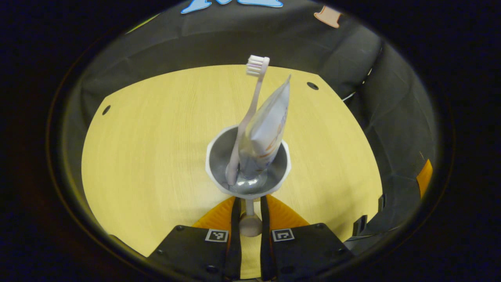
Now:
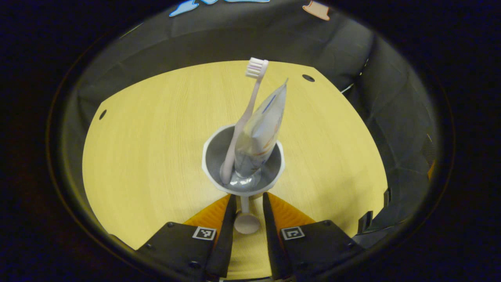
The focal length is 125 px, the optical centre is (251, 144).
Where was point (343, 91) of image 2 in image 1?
[344, 100]
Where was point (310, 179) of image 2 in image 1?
[310, 183]
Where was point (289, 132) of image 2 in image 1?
[292, 138]
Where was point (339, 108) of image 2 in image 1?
[340, 116]
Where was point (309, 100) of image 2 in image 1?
[312, 107]
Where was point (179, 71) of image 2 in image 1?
[186, 71]
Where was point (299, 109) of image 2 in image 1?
[302, 116]
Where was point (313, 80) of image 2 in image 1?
[317, 88]
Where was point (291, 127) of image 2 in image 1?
[294, 133]
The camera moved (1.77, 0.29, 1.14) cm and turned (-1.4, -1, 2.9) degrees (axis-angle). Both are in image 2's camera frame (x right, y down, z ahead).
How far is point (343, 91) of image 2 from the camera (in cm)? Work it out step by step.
In image 1: (344, 100)
Lens distortion: too large to triangulate
Depth by eye: about 50.8 cm
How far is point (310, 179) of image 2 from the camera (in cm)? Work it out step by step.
In image 1: (310, 183)
Lens distortion: too large to triangulate
Depth by eye: about 23.4 cm
